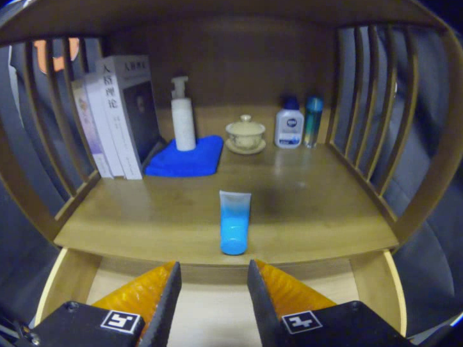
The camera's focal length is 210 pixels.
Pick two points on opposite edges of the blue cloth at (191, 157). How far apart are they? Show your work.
Physical size ≈ 14.1 cm
Edges: (150, 162), (219, 154)
Size in pixels = √((219 − 150)² + (162 − 154)²) = 69 px
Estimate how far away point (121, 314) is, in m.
0.063
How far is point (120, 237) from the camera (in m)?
0.253
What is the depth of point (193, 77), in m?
0.389
